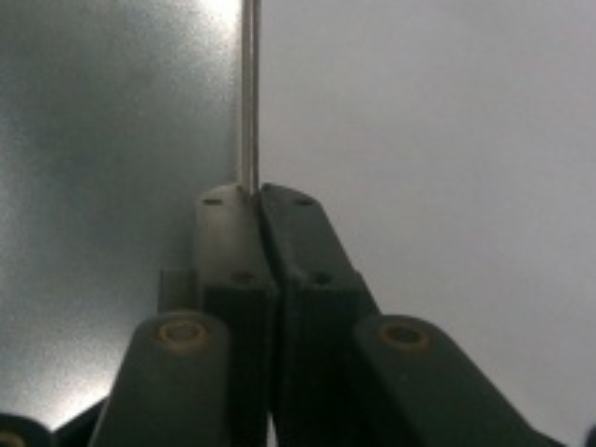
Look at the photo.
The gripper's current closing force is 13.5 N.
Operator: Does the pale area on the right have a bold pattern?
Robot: No, it looks plain, with only soft shading.
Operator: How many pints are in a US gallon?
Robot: There are 8 US pints in a US gallon.
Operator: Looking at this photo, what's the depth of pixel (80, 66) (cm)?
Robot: 9.6
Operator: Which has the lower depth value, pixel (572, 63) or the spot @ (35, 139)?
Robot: spot @ (35, 139)
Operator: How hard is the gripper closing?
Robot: It is closing with a force of 13.5 N.
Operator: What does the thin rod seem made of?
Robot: Shiny metal
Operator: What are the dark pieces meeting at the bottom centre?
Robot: They look like the two fingers of a gripper.
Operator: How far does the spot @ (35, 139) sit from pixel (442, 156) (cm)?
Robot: 15.0
